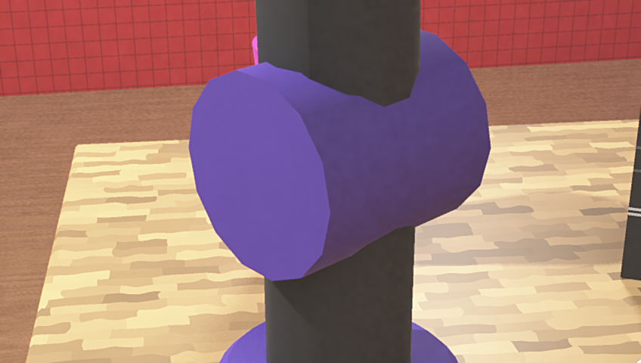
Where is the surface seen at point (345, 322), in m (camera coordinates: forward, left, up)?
(0.374, -0.008, -0.048)

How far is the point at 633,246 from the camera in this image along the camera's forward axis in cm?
53.6

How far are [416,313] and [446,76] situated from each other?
17.6cm

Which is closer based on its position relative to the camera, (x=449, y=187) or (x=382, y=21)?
(x=382, y=21)

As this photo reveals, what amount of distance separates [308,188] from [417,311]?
196mm

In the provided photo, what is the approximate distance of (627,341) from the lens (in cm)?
49.1

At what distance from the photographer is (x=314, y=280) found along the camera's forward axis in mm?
370

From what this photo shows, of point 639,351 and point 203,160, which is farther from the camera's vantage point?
point 639,351

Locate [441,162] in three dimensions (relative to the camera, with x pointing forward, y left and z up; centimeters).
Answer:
(36.1, -4.0, 0.6)

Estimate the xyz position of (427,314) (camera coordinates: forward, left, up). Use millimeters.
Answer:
(513, -50, -62)

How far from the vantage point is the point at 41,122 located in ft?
10.962

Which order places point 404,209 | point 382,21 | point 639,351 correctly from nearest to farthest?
point 382,21 < point 404,209 < point 639,351

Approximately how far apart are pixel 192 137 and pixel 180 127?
2.950 m

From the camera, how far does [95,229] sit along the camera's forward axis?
0.597 metres

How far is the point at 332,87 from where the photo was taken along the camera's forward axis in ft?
1.121

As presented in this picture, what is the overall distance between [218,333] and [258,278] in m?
0.054

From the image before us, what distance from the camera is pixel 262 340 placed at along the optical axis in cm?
42.7

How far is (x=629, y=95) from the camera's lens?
3.549 m

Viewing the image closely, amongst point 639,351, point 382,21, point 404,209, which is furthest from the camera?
point 639,351

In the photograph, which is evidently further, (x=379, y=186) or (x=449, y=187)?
(x=449, y=187)

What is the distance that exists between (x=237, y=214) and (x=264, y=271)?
0.069 ft

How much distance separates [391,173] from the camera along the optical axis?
346mm
